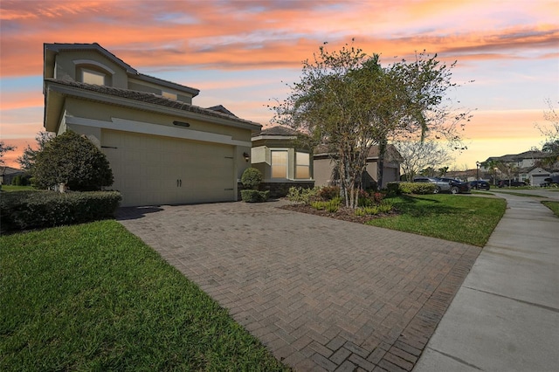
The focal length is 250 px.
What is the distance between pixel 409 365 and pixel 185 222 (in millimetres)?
6637

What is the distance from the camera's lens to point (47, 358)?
220 cm

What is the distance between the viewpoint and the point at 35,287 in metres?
3.40

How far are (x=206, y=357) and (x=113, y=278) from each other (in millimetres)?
2315

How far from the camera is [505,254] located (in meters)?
5.56

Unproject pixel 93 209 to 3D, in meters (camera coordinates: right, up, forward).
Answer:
(-5.15, -0.64, 6.93)

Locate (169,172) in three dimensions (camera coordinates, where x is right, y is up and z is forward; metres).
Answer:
(-4.93, 0.61, 11.28)

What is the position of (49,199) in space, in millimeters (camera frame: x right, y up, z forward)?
(-5707, -336, 6219)

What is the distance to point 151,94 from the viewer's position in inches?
494

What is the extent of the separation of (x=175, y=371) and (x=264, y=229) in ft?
16.7

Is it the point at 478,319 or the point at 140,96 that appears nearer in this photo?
the point at 478,319

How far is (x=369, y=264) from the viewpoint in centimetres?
471

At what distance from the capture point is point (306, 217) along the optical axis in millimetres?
9406

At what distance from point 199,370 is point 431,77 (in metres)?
10.2

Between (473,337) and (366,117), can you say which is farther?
(366,117)

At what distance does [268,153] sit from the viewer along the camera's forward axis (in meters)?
16.0

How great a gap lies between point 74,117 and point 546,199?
27.8 metres

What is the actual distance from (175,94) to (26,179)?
32.0 meters

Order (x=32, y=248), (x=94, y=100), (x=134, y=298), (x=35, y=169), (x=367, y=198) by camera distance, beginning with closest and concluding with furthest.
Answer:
(x=134, y=298) < (x=32, y=248) < (x=35, y=169) < (x=94, y=100) < (x=367, y=198)

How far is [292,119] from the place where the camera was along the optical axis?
37.9ft

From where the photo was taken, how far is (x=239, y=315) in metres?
2.93

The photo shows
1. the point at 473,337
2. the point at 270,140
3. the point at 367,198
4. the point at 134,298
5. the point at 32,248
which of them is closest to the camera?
the point at 473,337
